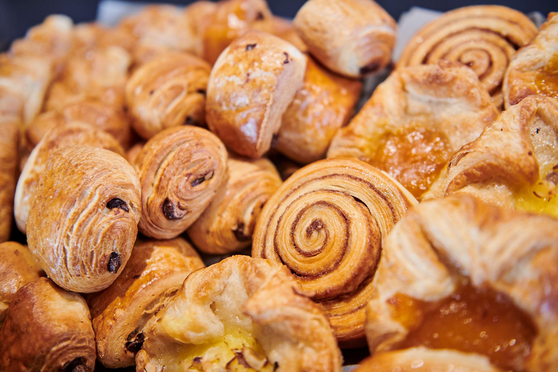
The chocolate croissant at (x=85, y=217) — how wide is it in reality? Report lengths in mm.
Maybe 53 mm.
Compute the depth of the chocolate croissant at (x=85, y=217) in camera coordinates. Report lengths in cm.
Roughly 20.6 cm from the viewpoint.
